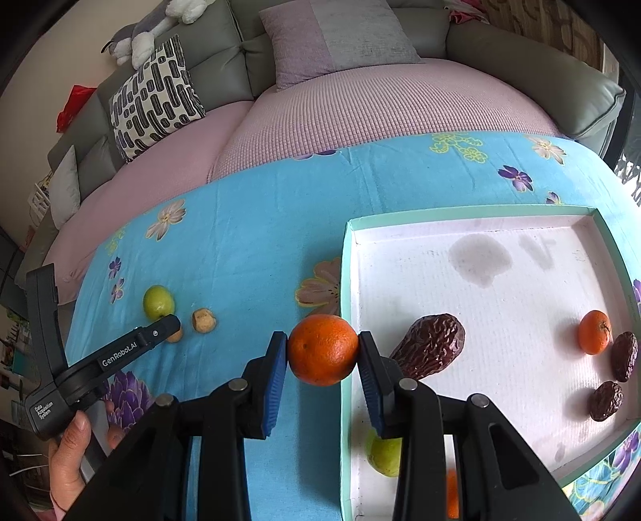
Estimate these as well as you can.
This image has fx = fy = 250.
Now determine: the surface at <285, 443> or the surface at <204, 392>, which is farther from the camera?
=> The surface at <204, 392>.
Hey, which is nearer the camera, the surface at <184, 336> or the tray at <347, 281>?
=> The tray at <347, 281>.
Looking at this photo, would you say the surface at <510, 360> is nearer to the camera than the surface at <200, 369>? (Y/N)
=> Y.
Which lies at the greater depth: the surface at <141, 274> or the surface at <266, 293>?
=> The surface at <141, 274>.
distance the surface at <510, 360> and the tray at <347, 281>
Round it.
=> 14 centimetres.
